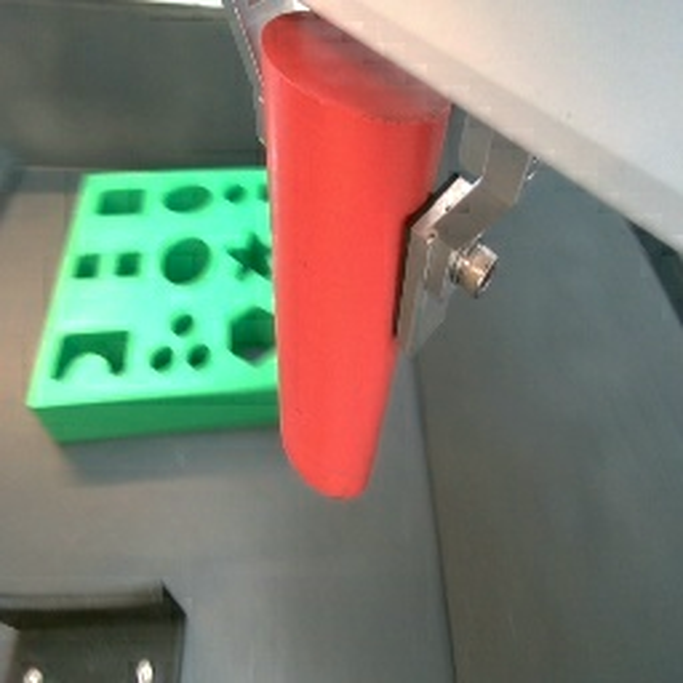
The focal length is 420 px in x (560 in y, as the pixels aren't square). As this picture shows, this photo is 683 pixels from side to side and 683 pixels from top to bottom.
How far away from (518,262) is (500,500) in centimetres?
16.4

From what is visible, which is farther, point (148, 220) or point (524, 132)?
point (148, 220)

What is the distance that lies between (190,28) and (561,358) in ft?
1.560

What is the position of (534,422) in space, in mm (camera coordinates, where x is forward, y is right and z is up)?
(328, 159, -48)

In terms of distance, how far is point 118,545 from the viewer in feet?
1.119

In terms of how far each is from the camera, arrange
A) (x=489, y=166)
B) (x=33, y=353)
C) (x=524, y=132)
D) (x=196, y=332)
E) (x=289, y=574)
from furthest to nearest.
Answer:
(x=33, y=353)
(x=196, y=332)
(x=289, y=574)
(x=489, y=166)
(x=524, y=132)

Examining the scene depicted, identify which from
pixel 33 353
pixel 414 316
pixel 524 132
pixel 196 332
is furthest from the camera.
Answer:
pixel 33 353

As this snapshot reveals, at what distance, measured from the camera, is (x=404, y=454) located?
399 millimetres

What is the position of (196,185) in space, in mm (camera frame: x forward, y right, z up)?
(476, -158, 134)

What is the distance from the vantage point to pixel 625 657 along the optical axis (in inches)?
9.68

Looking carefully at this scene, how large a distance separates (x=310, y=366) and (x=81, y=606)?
22.8 centimetres

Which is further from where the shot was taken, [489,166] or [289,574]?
[289,574]

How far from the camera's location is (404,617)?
0.334 metres

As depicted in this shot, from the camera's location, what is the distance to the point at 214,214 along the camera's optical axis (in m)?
0.455

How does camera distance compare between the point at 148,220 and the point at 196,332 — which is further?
the point at 148,220

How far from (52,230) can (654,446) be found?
0.607 metres

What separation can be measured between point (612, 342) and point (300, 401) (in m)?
0.257

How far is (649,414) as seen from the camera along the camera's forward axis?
27.4 cm

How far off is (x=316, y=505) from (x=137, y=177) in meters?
0.342

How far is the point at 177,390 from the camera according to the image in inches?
13.92

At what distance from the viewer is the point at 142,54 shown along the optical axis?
1.601 ft

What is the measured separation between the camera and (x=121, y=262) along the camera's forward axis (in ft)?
1.392

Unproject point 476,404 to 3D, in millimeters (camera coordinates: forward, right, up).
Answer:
(373, 128, -42)
